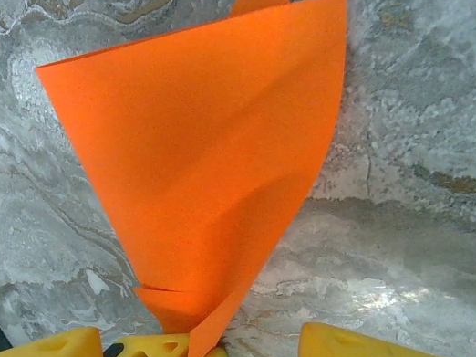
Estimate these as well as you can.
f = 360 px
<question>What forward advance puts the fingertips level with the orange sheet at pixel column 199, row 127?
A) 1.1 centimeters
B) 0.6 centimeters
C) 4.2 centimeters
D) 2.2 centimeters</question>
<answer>C) 4.2 centimeters</answer>
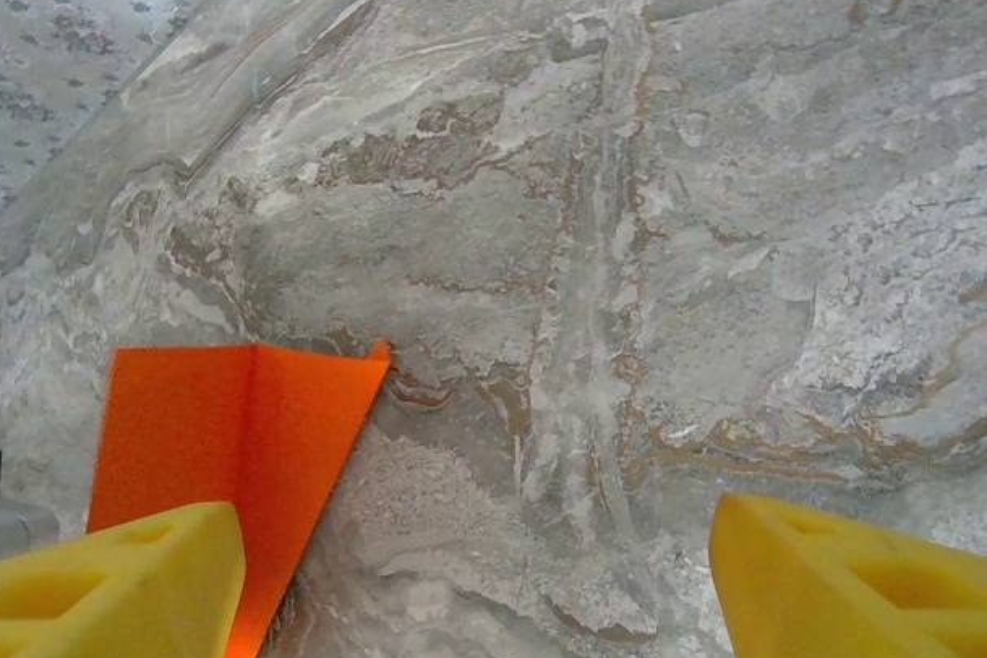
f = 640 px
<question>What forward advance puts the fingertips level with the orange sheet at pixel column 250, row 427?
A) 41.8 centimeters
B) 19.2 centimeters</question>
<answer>B) 19.2 centimeters</answer>
